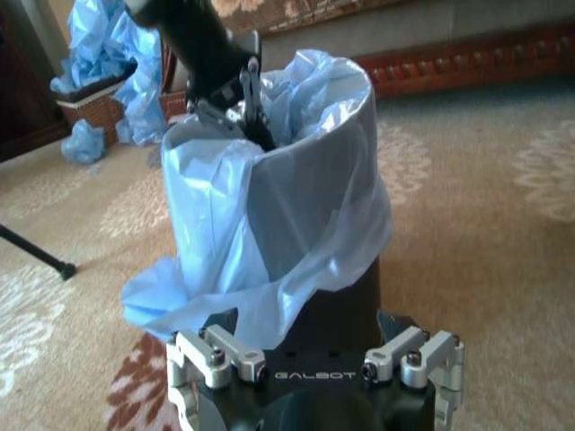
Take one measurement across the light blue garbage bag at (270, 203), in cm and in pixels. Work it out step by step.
Actual size ~ 21.3 cm
Edge pixels: (164, 174), (390, 236)
Size in pixels = sqrt((390 - 164)**2 + (236 - 174)**2) = 234 px
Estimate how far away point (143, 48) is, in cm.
125.8
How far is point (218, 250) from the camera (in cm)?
24.2
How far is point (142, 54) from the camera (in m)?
1.264
